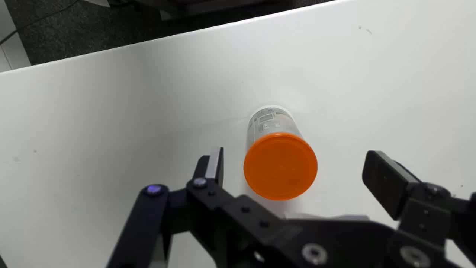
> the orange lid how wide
0.076 metres
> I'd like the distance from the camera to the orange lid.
0.269 metres
